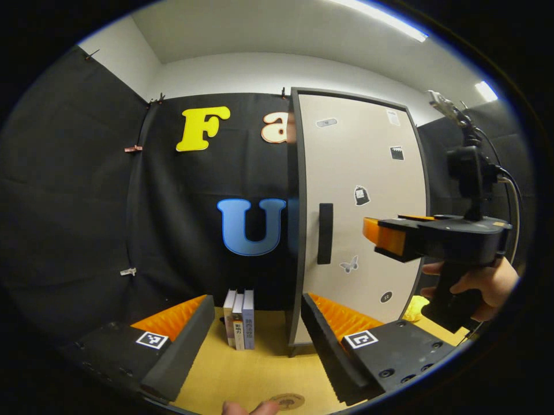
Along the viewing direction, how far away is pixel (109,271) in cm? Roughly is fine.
52
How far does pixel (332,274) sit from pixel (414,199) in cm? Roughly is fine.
31
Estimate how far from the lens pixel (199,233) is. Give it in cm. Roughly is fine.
81
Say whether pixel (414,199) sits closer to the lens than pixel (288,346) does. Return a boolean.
true
